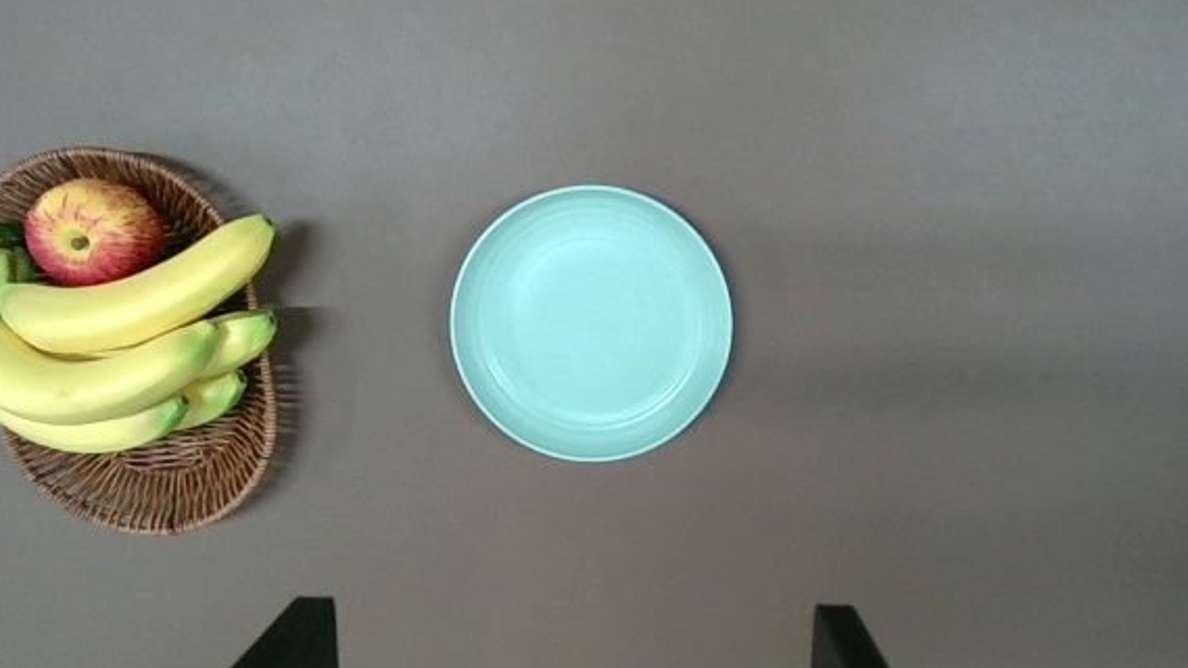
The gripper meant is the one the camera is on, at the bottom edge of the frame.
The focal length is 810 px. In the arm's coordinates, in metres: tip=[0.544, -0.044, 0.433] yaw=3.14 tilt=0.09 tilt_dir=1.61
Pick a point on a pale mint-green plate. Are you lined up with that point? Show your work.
Pale mint-green plate: at (591, 320)
Spot straight below the gripper: (610, 324)
Error right in the picture ≈ -0.013 m
Error up in the picture ≈ 0.003 m
Picture right, in the arm's axes = (cos(yaw), sin(yaw)) = (cos(3.14), sin(3.14)) = (-1.000, 0.002)
Picture up, in the arm's axes = (-sin(yaw), cos(yaw)) = (-0.002, -1.000)
Move = error right * picture right + error up * picture up = -0.013 * (-1.000, 0.002) + 0.003 * (-0.002, -1.000) = (0.013, -0.003) m
Goal = tip + move = (0.544, -0.044) + (0.013, -0.003) = (0.557, -0.047) m
Distance to move = sqrt(0.013^2 + (-0.003)^2) = 0.013 m
Lined up (within 0.02 m)? 0.013 < 0.02, so yes
